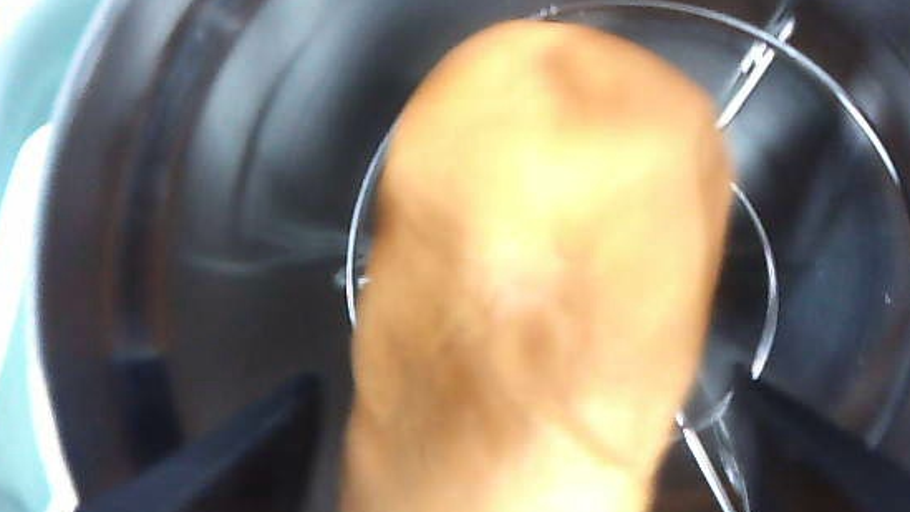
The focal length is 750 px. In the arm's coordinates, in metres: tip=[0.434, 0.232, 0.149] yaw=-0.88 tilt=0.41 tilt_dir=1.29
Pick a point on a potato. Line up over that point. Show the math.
Potato: at (534, 312)
Where the gripper would land: (529, 395)
Offset right in the picture ≈ 0.007 m
Offset up in the picture ≈ 0.018 m
Picture right, in the arm's axes = (cos(yaw), sin(yaw)) = (cos(-0.88), sin(-0.88)) = (0.637, -0.771)
Picture up, in the arm's axes = (-sin(yaw), cos(yaw)) = (0.771, 0.637)
Move = offset right × picture right + offset up × picture up = 0.007 × (0.637, -0.771) + 0.018 × (0.771, 0.637) = (0.018, 0.006) m
Target = tip + move = (0.434, 0.232) + (0.018, 0.006) = (0.452, 0.238) m
Distance to move = √(0.018² + 0.006²) = 0.019 m
Already lined up (within 0.02 m)? 0.019 < 0.02, so yes
